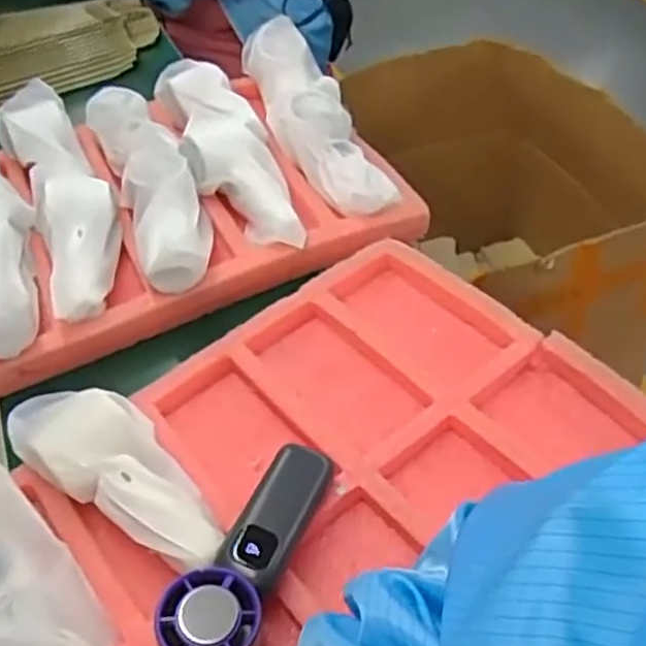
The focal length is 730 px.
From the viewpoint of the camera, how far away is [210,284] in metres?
0.610

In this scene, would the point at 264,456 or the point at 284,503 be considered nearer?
the point at 284,503

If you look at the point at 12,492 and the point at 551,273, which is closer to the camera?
the point at 12,492

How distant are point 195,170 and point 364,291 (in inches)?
7.77

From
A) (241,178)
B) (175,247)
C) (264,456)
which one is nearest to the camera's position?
(264,456)

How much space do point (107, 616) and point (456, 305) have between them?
33.3cm

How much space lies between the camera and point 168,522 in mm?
432

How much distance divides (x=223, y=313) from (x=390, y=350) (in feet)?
0.552

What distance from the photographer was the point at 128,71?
37.04 inches

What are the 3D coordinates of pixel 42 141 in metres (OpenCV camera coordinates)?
(-0.261, -0.169, 0.698)

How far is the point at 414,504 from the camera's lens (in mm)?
457

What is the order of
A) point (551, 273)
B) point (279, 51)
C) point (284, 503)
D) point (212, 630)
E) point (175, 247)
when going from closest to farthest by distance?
point (212, 630), point (284, 503), point (175, 247), point (279, 51), point (551, 273)

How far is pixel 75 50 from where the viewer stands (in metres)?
0.913

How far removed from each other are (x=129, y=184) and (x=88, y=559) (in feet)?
1.155

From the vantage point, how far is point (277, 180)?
2.120ft

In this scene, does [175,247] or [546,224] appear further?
[546,224]

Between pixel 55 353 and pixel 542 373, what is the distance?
376 millimetres

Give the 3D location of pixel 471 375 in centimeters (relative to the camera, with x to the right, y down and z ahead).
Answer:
(10.6, 3.7, 52.4)

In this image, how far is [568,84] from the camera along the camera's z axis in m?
1.207

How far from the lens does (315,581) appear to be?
444 millimetres

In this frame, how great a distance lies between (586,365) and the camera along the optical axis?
0.512 metres

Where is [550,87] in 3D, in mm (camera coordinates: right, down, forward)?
(380, -393, 1230)

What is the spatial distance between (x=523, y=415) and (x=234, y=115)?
0.402 meters
